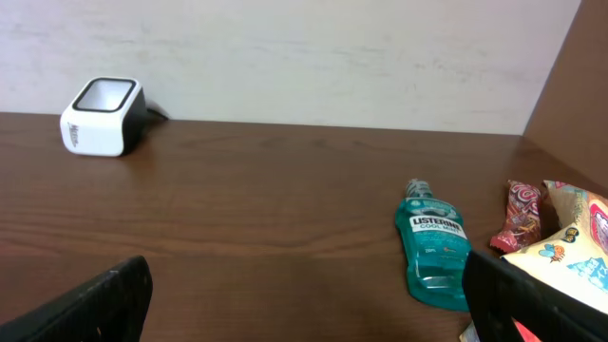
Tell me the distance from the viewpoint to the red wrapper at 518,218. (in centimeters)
38.5cm

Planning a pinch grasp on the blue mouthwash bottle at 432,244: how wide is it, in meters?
0.067m

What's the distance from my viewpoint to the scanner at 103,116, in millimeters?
442mm

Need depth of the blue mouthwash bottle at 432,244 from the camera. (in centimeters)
30.5cm

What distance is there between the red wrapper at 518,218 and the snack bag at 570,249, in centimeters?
12.0cm

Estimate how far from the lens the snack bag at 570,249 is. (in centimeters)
27.1cm

